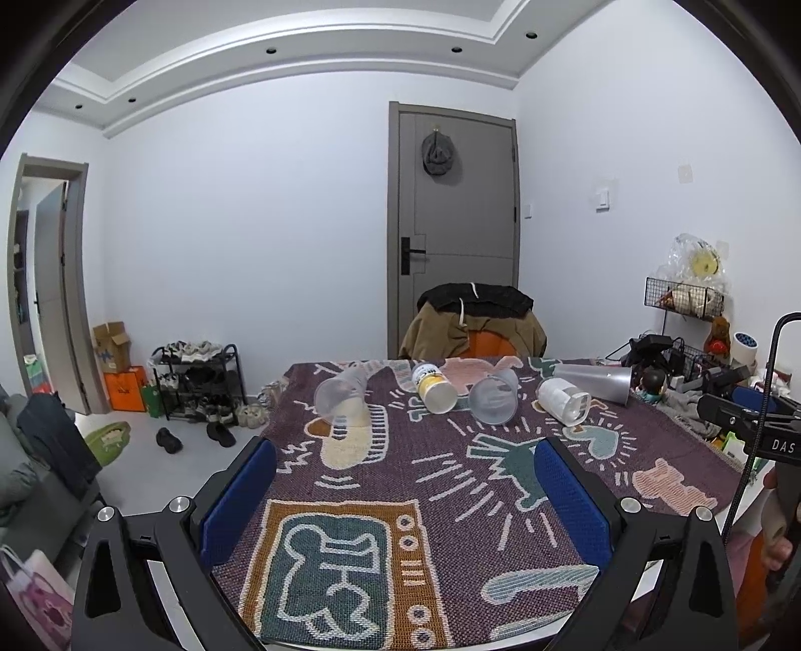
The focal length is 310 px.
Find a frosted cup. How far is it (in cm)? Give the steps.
Location: (340, 394)
Edge pixels: (314, 403), (366, 386)
Span in the image = sqrt((366 - 314)^2 + (403 - 386)^2) = 55 px
Physical span: about 9.3 cm
Depth = focal length * physical span / span in the image = 310 * 9.3 / 55 = 52.4 cm
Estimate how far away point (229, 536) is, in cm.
6.7
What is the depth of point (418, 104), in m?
1.547
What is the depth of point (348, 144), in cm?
158.5
